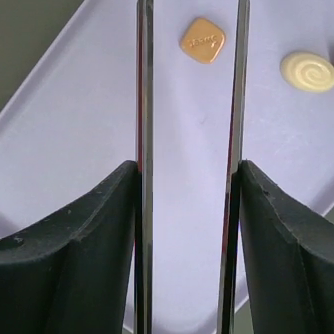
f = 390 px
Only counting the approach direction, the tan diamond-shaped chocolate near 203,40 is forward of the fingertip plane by 0.125 m.
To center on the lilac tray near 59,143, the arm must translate left.
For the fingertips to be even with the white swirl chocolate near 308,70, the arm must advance 0.112 m.
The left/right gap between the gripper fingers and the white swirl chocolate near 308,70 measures 0.079 m right.
